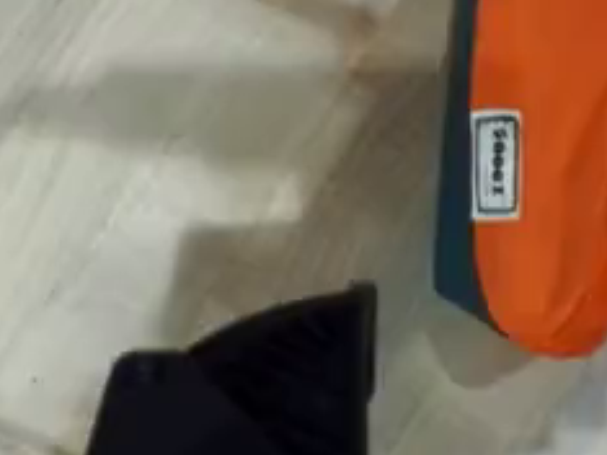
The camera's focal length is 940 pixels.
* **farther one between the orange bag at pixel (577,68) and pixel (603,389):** Pixel (603,389)
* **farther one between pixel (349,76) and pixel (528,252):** Pixel (349,76)
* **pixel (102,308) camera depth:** 0.354 m
